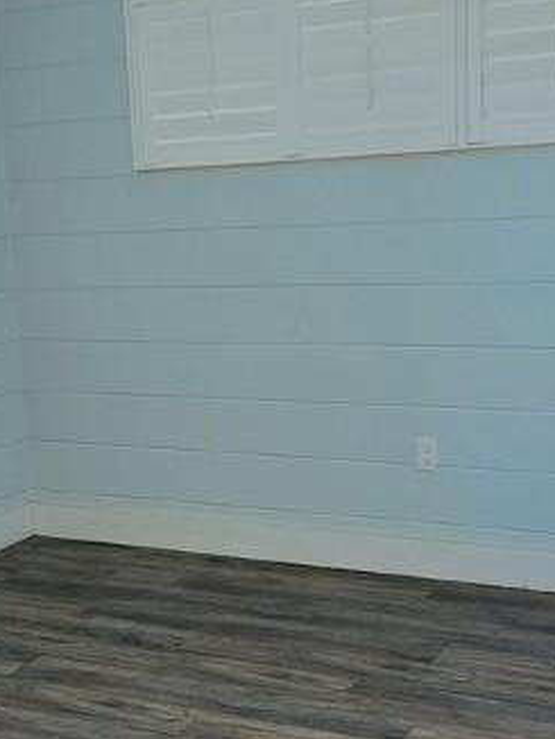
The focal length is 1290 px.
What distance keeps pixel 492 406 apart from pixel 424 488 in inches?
15.3

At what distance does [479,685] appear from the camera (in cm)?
367

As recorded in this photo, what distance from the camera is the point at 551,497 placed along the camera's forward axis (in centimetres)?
446

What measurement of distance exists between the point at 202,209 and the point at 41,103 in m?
0.83

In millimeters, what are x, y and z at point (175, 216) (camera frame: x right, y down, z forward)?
(-389, -570, 4959)

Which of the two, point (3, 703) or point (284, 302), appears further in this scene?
point (284, 302)

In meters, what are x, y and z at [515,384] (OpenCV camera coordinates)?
(0.80, 0.06, 4.47)

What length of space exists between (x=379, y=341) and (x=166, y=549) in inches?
48.4

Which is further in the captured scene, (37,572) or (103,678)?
(37,572)

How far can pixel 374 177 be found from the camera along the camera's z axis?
15.1 ft

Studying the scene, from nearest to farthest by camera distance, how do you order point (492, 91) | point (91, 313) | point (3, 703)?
point (3, 703) < point (492, 91) < point (91, 313)

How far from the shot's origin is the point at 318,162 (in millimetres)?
4682

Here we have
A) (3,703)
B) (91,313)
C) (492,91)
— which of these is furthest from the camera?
(91,313)

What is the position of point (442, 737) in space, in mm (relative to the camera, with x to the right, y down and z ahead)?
(431, 956, 3318)

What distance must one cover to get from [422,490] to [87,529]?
147cm

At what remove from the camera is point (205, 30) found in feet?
15.7

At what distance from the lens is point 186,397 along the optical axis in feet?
16.5

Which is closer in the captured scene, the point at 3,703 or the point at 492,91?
the point at 3,703

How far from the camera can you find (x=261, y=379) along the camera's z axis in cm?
488

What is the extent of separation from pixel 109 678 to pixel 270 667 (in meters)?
0.49

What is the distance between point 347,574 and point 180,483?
0.79 m

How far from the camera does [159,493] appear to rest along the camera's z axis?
5.14 metres

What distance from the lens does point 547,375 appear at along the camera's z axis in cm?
442
